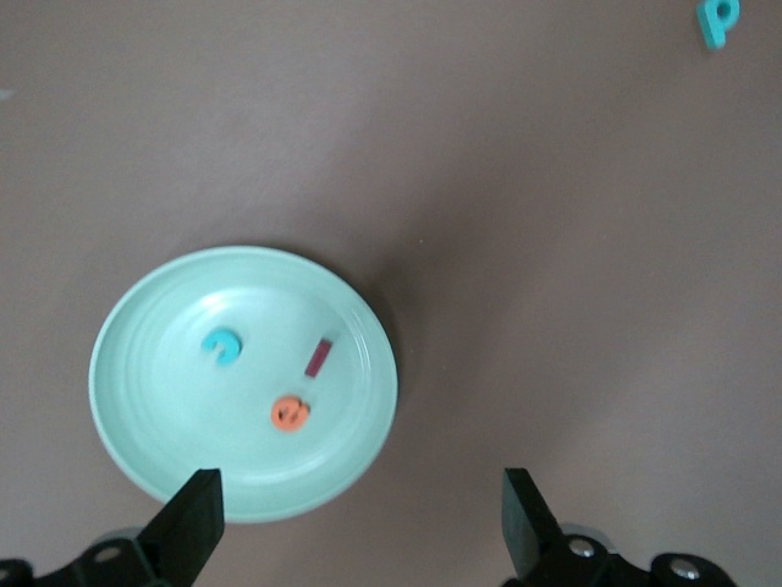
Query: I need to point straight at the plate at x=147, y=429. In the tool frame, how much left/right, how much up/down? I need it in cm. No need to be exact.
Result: left 16 cm / down 4 cm
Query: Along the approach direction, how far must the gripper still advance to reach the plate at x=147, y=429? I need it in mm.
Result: 155 mm
